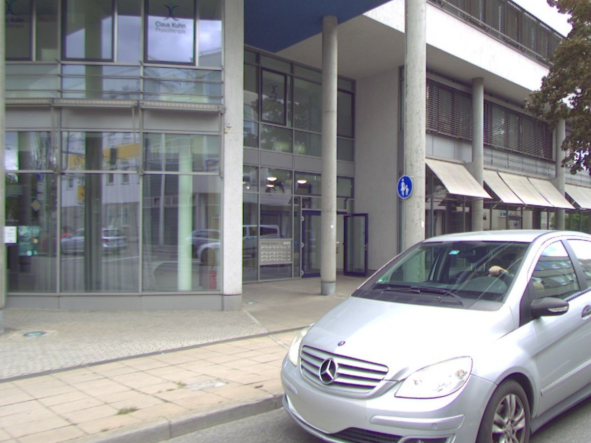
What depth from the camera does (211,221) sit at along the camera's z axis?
11.8m

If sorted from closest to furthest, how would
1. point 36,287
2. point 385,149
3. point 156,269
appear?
1. point 36,287
2. point 156,269
3. point 385,149

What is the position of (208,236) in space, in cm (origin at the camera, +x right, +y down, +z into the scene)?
(-207, 35, 1176)

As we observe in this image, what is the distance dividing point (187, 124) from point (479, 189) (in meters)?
10.5

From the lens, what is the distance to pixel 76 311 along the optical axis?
9805mm

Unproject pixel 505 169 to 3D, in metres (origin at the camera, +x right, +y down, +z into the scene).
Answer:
(8.51, -2.03, 19.44)

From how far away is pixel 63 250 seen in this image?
10306 millimetres

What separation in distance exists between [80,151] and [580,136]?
13304mm

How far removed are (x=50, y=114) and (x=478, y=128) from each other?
45.1 feet

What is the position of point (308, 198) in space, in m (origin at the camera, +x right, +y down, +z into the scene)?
(0.57, -0.90, 19.89)

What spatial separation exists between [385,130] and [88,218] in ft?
33.8

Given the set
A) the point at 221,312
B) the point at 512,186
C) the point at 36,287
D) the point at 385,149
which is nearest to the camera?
the point at 221,312

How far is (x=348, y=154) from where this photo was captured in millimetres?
18299

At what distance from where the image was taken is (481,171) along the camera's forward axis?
17.4 metres

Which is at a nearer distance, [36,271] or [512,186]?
[36,271]

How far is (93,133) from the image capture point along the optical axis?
10.6 m

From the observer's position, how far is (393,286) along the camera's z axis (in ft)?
13.9

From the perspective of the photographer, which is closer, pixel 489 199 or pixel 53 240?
pixel 53 240

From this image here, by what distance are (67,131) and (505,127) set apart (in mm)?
16214

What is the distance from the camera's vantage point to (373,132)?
17375mm

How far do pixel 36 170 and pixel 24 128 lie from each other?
87 centimetres

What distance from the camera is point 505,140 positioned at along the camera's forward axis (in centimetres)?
1970
